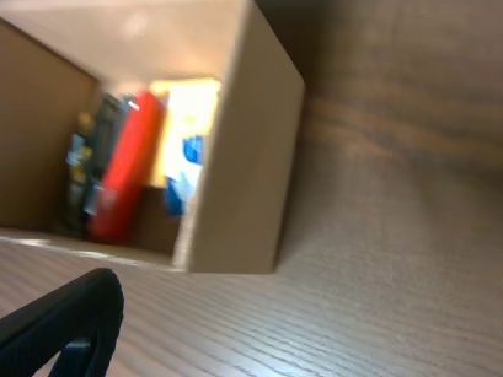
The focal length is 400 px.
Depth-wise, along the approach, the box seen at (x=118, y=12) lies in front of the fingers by 17 centimetres.
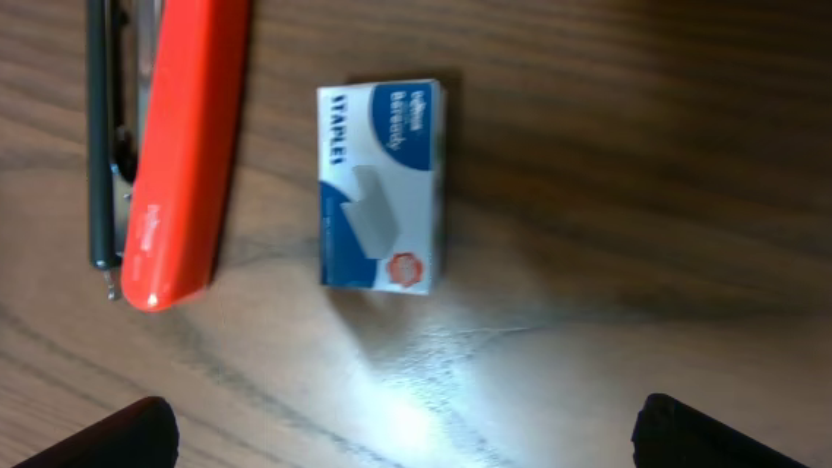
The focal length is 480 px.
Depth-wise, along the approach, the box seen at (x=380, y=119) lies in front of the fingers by 5 centimetres.
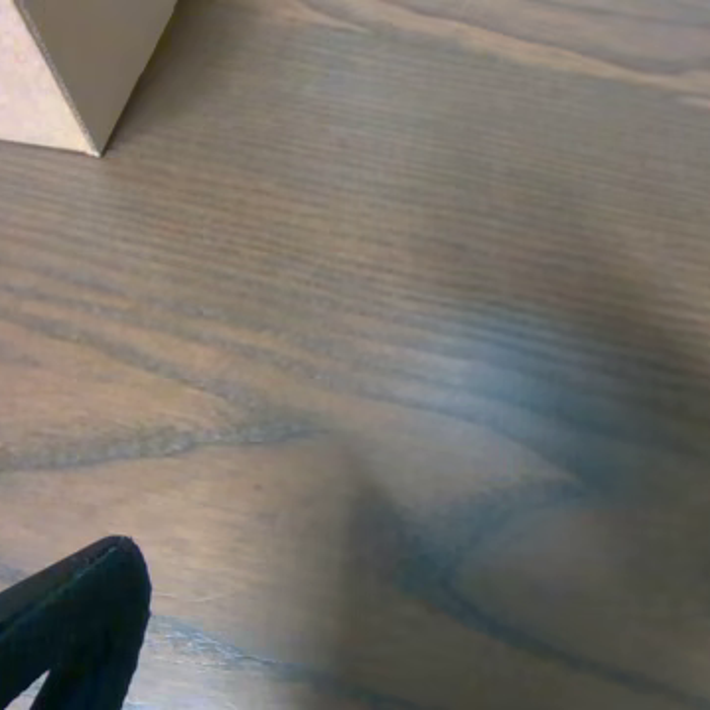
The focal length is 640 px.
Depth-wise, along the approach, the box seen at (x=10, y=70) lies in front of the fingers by 15 centimetres.
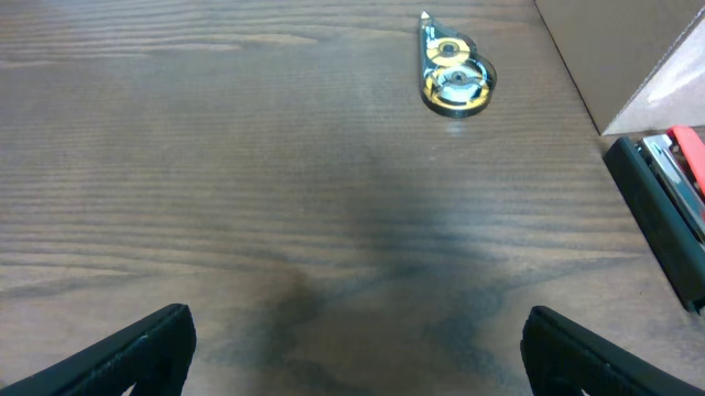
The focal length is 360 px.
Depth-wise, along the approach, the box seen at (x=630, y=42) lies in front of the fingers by 13 centimetres.
